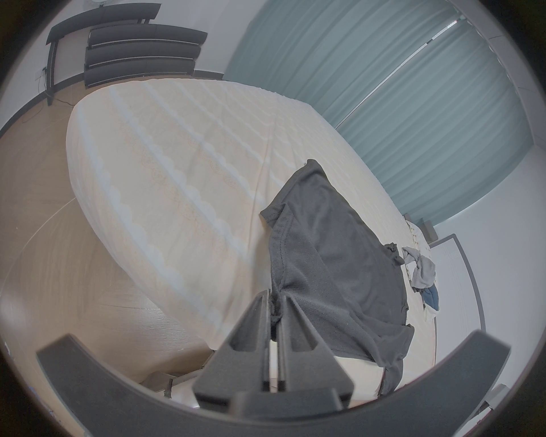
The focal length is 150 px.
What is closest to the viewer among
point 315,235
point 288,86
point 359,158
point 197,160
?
point 197,160

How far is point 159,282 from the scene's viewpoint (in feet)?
0.385

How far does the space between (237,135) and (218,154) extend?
0.279 feet

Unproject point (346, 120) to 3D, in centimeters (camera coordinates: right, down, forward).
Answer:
(75.8, -100.0, 123.1)

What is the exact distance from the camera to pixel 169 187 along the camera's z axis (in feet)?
0.492

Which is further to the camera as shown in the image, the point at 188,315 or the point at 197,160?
the point at 197,160

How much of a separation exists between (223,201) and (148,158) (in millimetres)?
116

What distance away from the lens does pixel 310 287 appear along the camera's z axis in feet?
0.557

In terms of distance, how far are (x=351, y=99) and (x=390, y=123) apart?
1.445 ft

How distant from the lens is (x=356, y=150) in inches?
53.10

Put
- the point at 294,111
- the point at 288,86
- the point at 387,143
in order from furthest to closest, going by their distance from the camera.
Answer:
the point at 288,86, the point at 387,143, the point at 294,111

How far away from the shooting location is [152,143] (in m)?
0.156

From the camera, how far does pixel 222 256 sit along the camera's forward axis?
0.505ft

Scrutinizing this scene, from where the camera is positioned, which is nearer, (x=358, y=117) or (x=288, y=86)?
(x=358, y=117)

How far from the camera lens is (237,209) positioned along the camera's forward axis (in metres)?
0.192

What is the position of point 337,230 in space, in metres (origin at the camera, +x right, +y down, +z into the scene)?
(0.131, 0.022, 0.279)

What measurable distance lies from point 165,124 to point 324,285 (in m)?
0.345

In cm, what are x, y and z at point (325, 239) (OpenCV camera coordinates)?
(9.0, 3.5, 24.2)

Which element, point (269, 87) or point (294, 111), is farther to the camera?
point (269, 87)

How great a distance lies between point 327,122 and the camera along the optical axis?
101.8cm

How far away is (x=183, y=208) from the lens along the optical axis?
0.494 ft

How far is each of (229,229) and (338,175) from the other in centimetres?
45.0

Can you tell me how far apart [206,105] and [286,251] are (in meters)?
0.352
